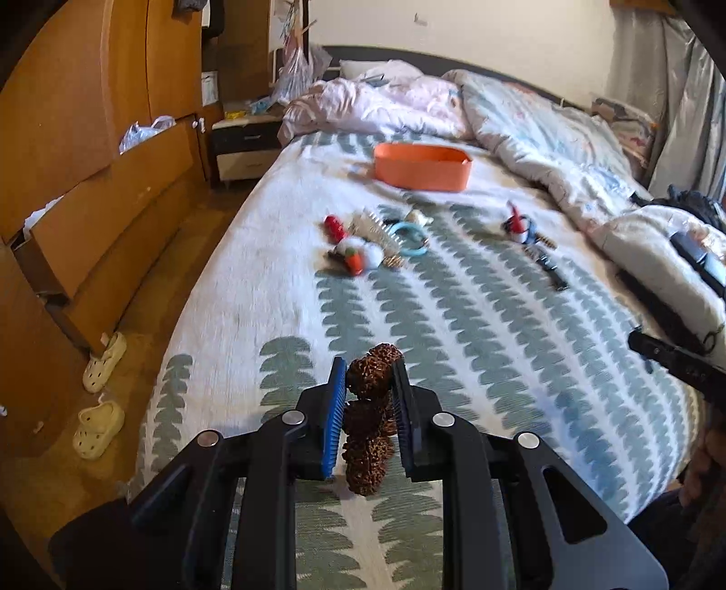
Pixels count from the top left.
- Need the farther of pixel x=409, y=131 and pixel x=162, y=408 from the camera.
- Pixel x=409, y=131
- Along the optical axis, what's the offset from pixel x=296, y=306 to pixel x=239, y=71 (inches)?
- 35.8 inches
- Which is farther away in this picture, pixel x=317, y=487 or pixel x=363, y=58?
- Pixel x=363, y=58
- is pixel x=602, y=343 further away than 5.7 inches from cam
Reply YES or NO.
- YES
